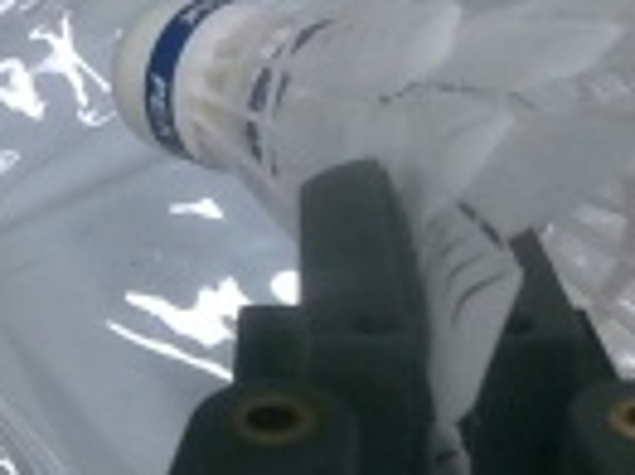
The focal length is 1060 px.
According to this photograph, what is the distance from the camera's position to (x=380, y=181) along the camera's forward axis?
0.357 ft

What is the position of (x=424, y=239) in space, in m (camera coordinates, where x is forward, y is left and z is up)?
(0.097, -0.010, 0.000)

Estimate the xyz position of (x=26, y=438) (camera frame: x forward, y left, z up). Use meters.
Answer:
(0.237, 0.065, -0.045)

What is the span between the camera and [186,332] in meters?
0.25

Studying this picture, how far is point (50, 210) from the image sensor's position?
0.26 m

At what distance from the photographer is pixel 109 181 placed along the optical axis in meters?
0.27

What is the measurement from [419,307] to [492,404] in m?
0.01

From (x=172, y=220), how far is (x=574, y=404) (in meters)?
0.20

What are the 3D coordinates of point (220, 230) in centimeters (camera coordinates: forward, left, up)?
(25.9, 2.4, 0.2)

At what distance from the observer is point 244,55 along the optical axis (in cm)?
16.1

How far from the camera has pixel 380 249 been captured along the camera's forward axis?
91 mm

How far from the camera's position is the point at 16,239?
261mm

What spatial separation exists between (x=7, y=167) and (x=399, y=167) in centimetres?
17.6

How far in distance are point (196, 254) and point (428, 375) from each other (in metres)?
0.18

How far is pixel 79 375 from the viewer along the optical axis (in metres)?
0.24

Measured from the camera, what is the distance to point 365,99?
0.14 m
